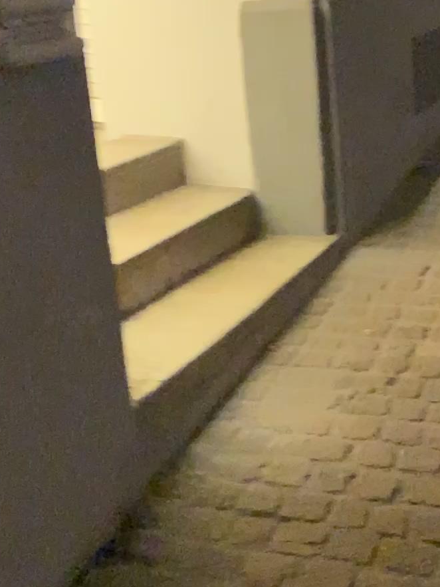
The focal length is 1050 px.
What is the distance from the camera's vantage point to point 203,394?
256cm

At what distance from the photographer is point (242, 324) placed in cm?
280

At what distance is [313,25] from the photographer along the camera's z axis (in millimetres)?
3279

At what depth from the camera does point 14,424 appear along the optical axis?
1839 mm

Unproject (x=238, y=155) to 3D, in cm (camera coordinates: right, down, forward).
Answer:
(6, -46, 352)

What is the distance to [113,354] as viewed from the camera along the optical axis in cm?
214

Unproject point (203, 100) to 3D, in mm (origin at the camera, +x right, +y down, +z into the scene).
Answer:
(-55, -651, 3581)

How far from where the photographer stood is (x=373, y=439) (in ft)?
7.87

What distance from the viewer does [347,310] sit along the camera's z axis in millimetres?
3046

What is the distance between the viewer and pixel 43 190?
1892 millimetres

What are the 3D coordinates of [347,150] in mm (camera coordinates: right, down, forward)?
(421, -471, 3462)

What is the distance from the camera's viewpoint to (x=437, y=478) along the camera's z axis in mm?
2229
